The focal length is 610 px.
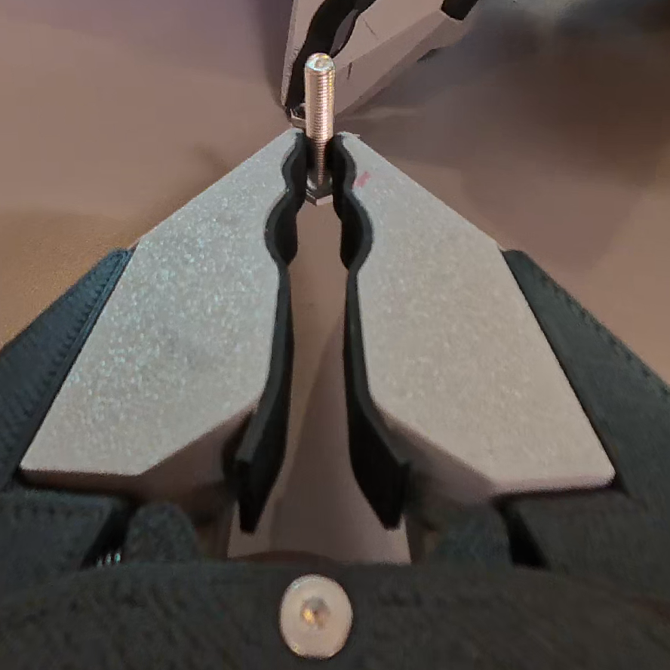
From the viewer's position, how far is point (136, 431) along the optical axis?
0.238 feet

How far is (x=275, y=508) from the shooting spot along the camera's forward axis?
0.170 metres

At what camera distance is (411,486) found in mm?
77

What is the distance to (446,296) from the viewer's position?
8.8 cm

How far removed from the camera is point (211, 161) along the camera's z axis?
0.681ft

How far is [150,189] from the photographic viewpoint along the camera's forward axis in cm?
20.2

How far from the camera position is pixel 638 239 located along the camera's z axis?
20.5 cm

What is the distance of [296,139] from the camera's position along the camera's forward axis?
119 mm
